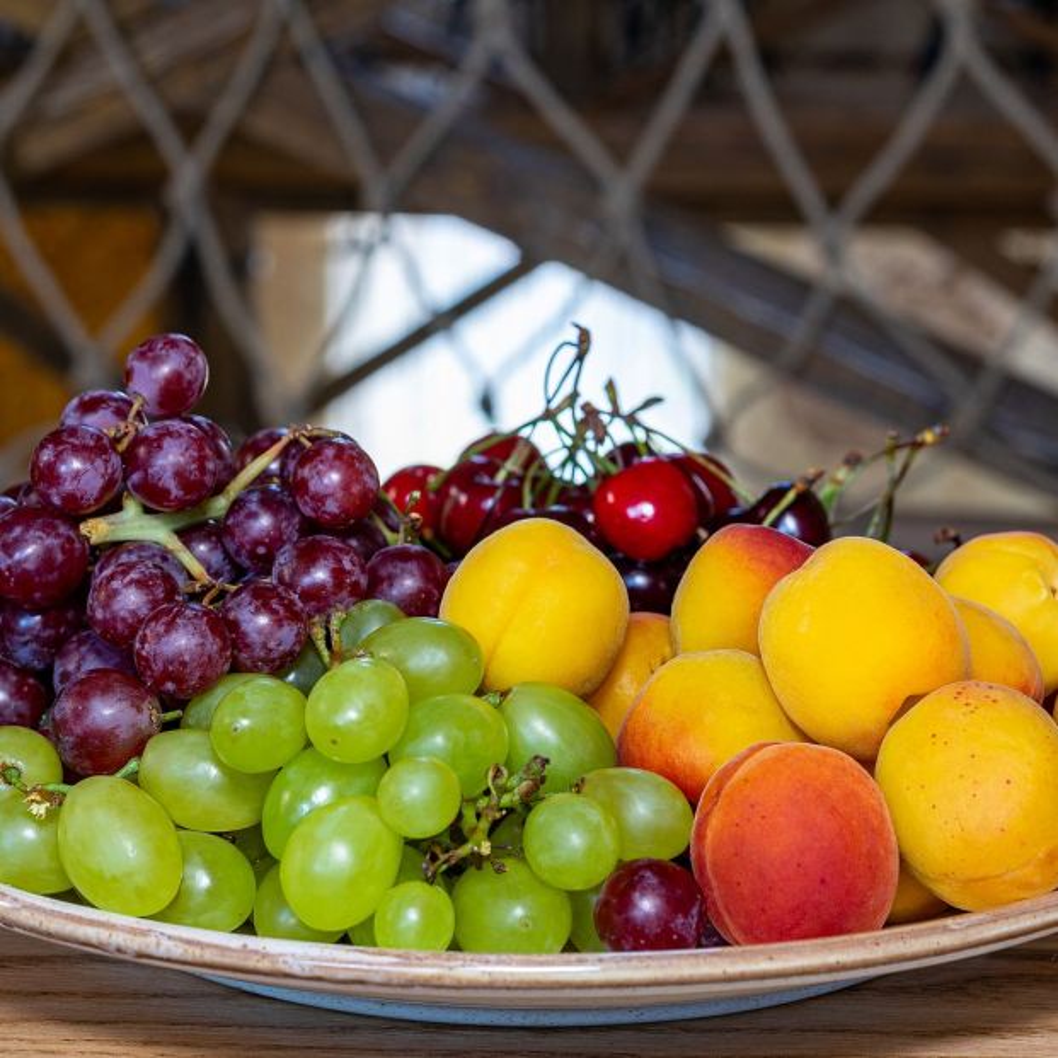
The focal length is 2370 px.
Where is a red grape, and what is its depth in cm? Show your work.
Location: (103, 721)
Endpoints: (60, 755), (145, 687)
Size in the image = sqrt((145 - 60)**2 + (755 - 687)**2) = 109 px
Physical size ~ 2.3 cm
Distance from the camera = focal length * physical size / size in the image = 2370 * 2.3 / 109 = 50.0 cm
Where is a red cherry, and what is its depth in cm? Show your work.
Location: (646, 510)
Endpoints: (595, 522), (694, 498)
Size in the image = sqrt((694 - 595)**2 + (522 - 498)**2) = 102 px
Physical size ~ 2.5 cm
Distance from the camera = focal length * physical size / size in the image = 2370 * 2.5 / 102 = 58.1 cm
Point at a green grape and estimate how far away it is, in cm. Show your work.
Location: (120, 845)
Endpoints: (80, 781), (159, 910)
Size in the image = sqrt((159 - 80)**2 + (910 - 781)**2) = 151 px
Physical size ~ 3.0 cm
Distance from the camera = focal length * physical size / size in the image = 2370 * 3.0 / 151 = 47.1 cm
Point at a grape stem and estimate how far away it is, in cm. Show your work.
Location: (186, 518)
Endpoints: (92, 544), (327, 431)
Size in the image = sqrt((327 - 92)**2 + (544 - 431)**2) = 261 px
Physical size ~ 5.8 cm
Distance from the camera = focal length * physical size / size in the image = 2370 * 5.8 / 261 = 52.7 cm
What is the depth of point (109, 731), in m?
0.498
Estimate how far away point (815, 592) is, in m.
0.501
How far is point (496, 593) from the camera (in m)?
0.529
